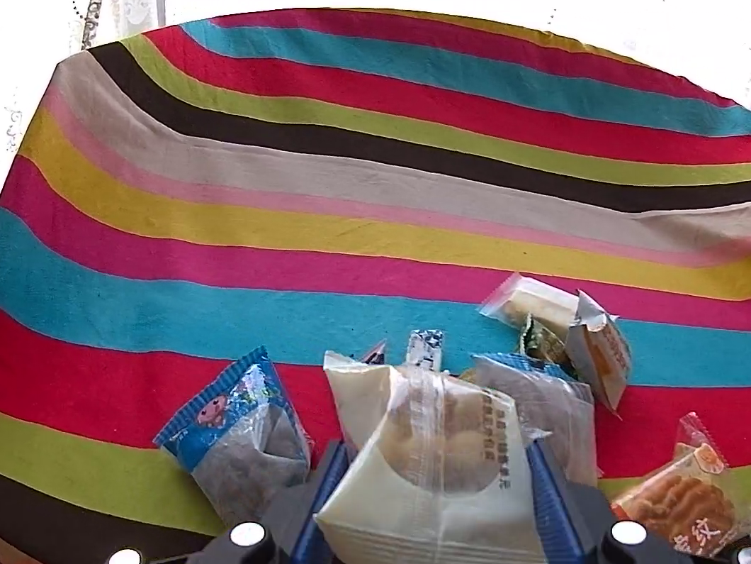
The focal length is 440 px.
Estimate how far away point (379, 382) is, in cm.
11.3
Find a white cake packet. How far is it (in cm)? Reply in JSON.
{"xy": [436, 479], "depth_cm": 9.5}
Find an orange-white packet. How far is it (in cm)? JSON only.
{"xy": [599, 352], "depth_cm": 22.9}
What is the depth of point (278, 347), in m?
0.26
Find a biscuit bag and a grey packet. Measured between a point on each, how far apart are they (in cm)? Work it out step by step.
Biscuit bag: at (684, 508), depth ≈ 16.6 cm
Grey packet: at (542, 401), depth ≈ 17.9 cm
Difference across the image ≈ 8.4 cm
Depth difference = 17.9 - 16.6 = 1.3 cm
Total distance = sqrt(difference across the image^2 + depth difference^2) = sqrt(8.4^2 + 1.3^2) = 8.5 cm
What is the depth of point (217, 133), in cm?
36.6
